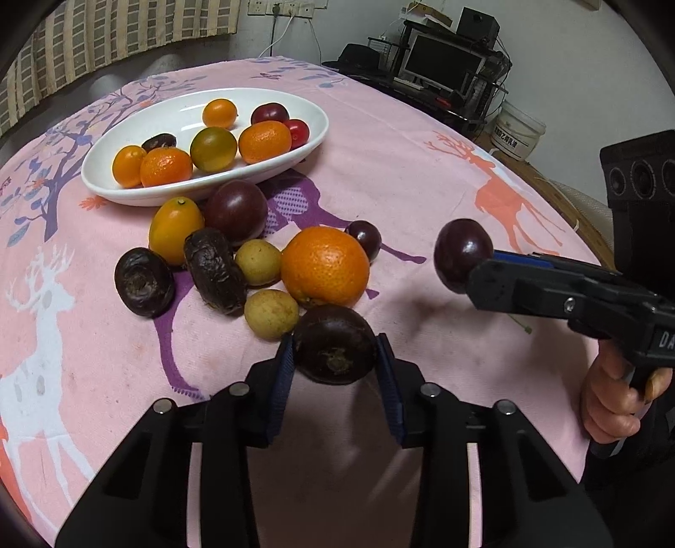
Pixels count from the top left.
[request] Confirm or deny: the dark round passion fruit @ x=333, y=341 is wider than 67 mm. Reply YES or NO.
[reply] NO.
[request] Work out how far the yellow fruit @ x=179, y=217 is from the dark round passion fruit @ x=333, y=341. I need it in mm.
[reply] 103 mm.
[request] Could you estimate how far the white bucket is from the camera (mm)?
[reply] 867 mm.
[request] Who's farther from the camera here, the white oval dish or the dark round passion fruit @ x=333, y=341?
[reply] The white oval dish.
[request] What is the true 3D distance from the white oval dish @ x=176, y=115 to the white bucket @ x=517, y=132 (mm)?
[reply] 1342 mm.
